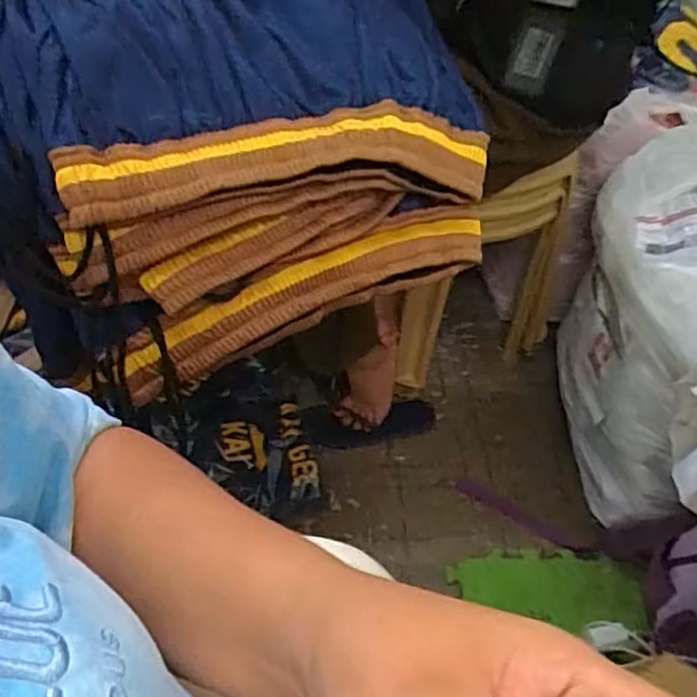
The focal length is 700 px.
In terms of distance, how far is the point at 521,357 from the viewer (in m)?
1.342

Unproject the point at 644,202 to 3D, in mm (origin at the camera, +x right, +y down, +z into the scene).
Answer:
(437, -216, 1066)

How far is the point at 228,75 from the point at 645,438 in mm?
781

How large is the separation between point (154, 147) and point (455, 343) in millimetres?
1005

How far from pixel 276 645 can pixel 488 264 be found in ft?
3.953

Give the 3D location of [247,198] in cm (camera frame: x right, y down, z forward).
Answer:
(-6.6, -9.7, 45.1)

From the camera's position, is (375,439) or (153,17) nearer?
(153,17)

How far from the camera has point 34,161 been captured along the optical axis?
414 millimetres

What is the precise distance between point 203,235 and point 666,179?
847 millimetres

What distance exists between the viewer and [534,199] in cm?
101.6

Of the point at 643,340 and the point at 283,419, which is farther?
the point at 283,419

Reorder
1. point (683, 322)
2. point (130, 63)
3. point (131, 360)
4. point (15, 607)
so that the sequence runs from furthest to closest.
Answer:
point (683, 322) > point (131, 360) > point (130, 63) > point (15, 607)

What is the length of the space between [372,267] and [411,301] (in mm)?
551

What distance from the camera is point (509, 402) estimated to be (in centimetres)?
130.5

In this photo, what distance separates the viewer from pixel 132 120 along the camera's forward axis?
417mm

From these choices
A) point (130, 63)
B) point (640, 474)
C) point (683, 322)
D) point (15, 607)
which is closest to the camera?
point (15, 607)

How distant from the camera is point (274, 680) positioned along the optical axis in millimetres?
230

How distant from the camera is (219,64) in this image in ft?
1.479

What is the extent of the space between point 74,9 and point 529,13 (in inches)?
19.82

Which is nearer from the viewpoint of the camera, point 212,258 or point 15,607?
point 15,607

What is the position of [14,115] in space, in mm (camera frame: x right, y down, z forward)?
(-200, -140, 411)

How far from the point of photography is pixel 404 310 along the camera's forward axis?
1.096 m

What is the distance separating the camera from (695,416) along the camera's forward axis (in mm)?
688
